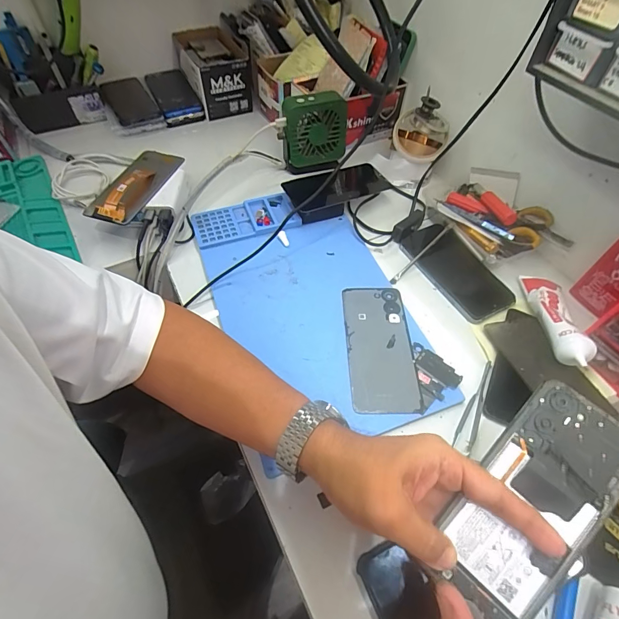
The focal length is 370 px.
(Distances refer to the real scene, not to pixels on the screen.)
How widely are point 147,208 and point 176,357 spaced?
0.867ft

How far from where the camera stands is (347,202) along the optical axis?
521mm

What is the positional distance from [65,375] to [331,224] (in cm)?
36.7

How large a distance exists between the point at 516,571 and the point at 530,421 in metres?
0.098

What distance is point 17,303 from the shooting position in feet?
0.824

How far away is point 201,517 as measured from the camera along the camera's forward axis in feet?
1.660

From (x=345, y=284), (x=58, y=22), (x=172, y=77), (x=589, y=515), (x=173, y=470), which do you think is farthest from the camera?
(x=172, y=77)

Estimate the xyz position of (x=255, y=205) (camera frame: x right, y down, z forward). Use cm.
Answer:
(-8.0, -15.4, 53.8)

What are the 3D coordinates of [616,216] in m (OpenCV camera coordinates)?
(0.364, -0.110, 0.432)

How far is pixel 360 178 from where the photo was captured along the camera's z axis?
73.9cm

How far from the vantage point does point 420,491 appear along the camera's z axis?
0.805 feet

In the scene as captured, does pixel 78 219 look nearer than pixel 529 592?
No

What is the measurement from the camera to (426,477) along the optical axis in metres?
0.245

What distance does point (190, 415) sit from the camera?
0.343 meters

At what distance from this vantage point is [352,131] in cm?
62.0

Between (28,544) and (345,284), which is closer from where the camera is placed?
(28,544)

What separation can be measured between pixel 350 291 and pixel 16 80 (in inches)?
26.67

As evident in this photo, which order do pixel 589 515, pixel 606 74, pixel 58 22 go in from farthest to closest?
pixel 58 22 → pixel 606 74 → pixel 589 515

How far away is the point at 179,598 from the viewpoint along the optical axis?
1.446 feet

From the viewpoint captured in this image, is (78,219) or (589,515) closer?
(589,515)

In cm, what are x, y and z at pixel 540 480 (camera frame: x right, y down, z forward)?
(15.9, 11.8, 25.2)

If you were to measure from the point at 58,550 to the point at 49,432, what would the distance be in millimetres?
77

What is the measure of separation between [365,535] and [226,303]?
0.282 meters
